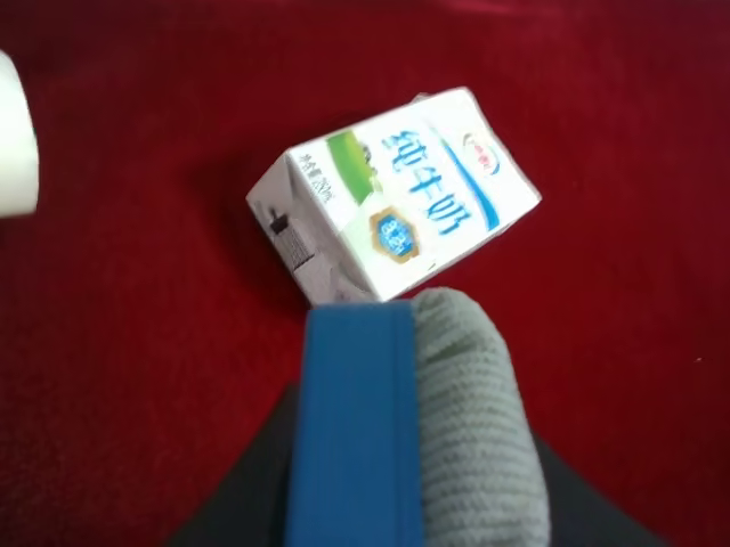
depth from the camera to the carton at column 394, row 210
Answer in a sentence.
Seen from the camera, the carton at column 394, row 210 lies at a depth of 256 mm.
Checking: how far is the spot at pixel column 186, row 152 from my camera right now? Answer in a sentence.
The depth of the spot at pixel column 186, row 152 is 269 mm.
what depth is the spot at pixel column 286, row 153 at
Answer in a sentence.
In this image, the depth of the spot at pixel column 286, row 153 is roughly 242 mm.
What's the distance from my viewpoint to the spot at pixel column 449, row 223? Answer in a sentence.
The camera is separated from the spot at pixel column 449, row 223 by 271 mm.
